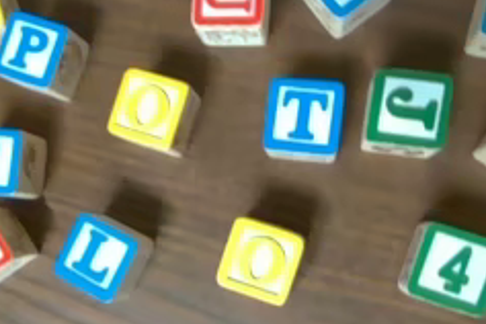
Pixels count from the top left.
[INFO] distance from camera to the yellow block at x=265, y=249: 27.4 cm
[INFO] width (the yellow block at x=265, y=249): 3.0 cm
